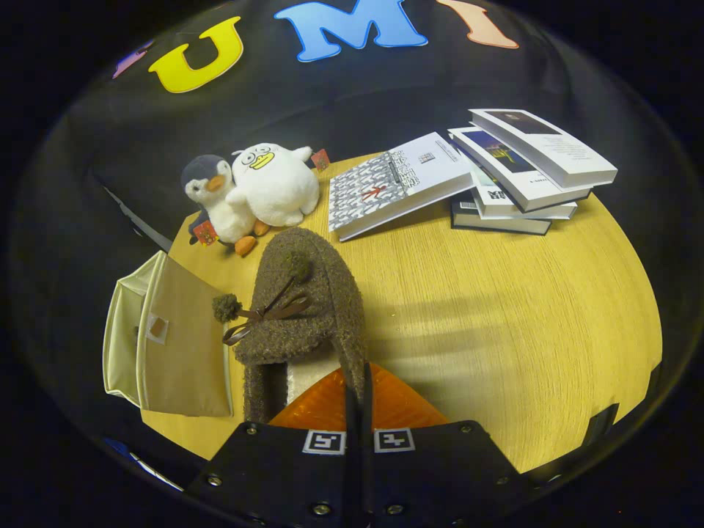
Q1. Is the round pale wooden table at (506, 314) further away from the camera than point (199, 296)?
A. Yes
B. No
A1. B

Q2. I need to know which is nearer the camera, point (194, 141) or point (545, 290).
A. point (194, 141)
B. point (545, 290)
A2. B

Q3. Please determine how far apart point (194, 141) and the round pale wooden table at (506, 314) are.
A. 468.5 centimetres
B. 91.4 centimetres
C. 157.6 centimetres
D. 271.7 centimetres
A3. B

